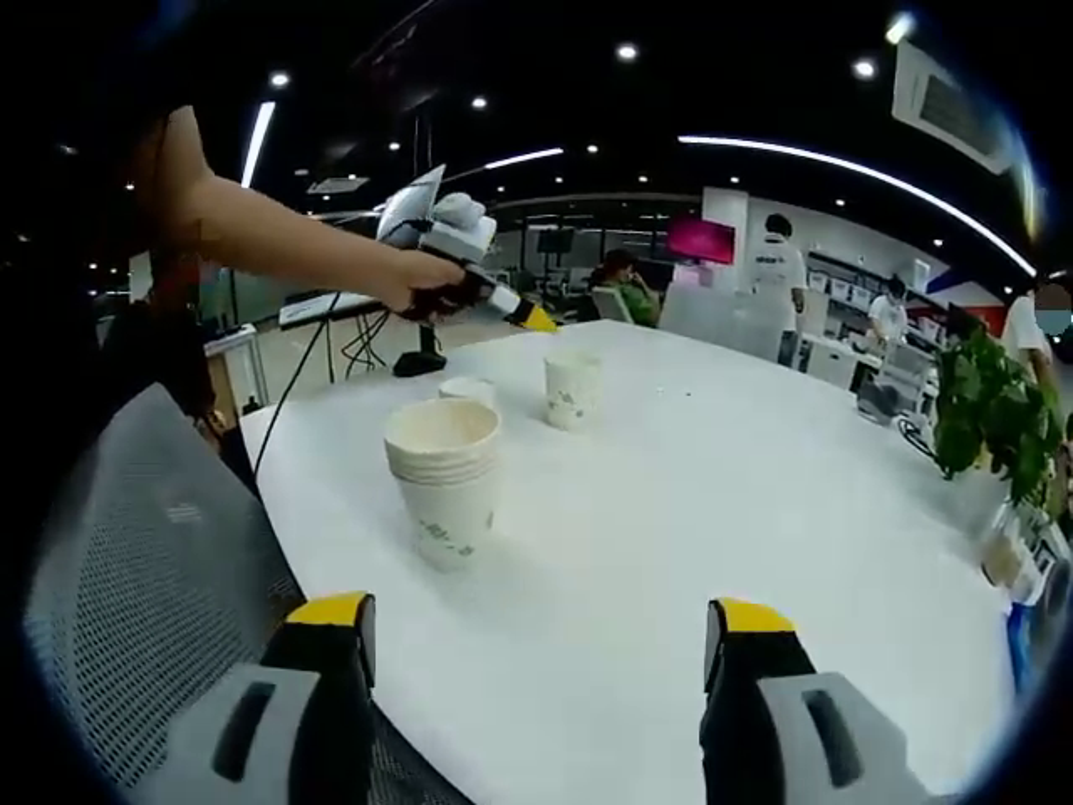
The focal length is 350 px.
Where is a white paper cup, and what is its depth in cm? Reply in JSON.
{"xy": [572, 369], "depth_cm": 40.3}
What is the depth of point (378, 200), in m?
4.391
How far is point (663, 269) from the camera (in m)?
4.187
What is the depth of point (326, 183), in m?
3.579
